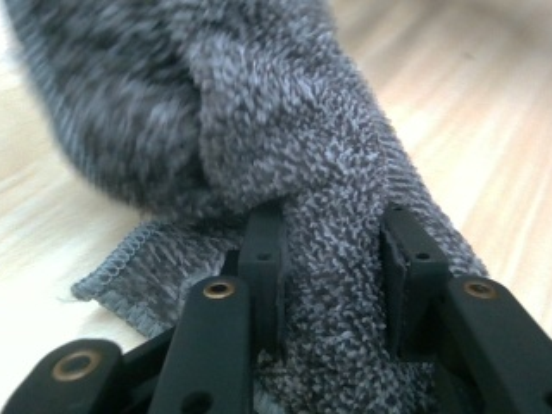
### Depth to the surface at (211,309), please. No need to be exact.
The camera is 63 millimetres from the surface at (211,309).

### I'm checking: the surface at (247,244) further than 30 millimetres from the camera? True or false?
true

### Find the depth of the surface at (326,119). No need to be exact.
I'd estimate 86 millimetres.

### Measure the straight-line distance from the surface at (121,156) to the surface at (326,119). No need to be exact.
Somewhere around 47 millimetres.

